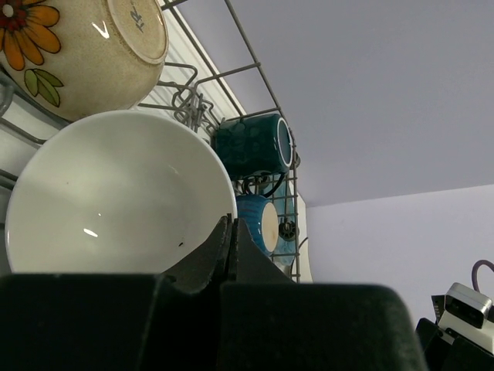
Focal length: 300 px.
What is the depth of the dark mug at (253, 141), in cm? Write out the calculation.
Real size: about 7.9 cm
Edges: (250, 117), (258, 175)
Size in the image = sqrt((258 - 250)^2 + (175 - 117)^2) = 59 px
Distance = focal length * real size / size in the image = 300 * 7.9 / 59 = 40.2 cm
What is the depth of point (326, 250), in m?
0.902
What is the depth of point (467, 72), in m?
0.467
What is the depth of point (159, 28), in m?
0.215
